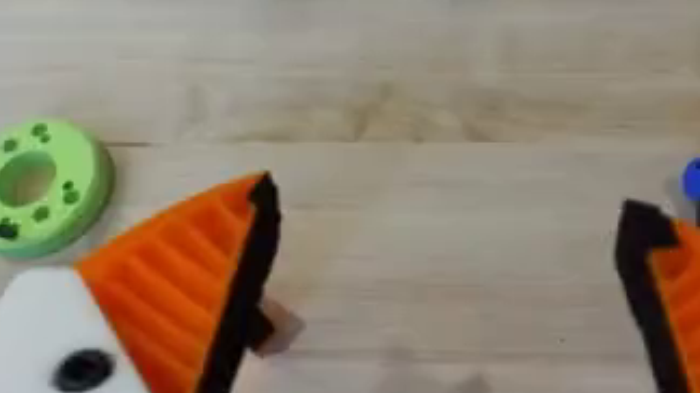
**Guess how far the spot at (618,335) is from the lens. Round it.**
The camera is 41 centimetres from the spot at (618,335).

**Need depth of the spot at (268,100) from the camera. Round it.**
Estimated at 52 centimetres.

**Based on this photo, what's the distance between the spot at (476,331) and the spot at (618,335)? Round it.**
8 centimetres or so.

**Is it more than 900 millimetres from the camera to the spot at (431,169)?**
no

